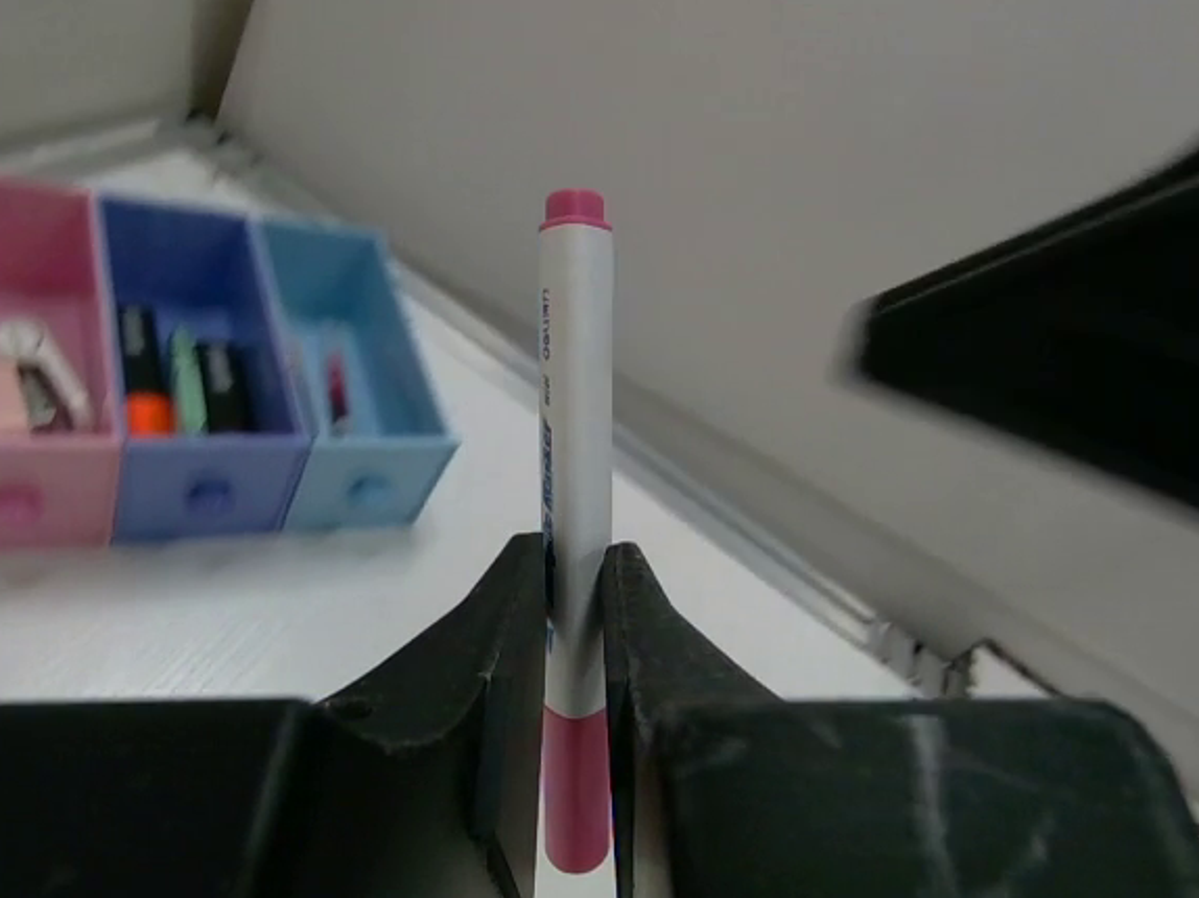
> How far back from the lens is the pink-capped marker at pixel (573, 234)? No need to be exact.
13 cm
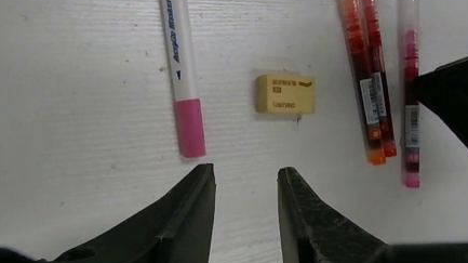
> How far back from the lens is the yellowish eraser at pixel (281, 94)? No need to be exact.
24 cm
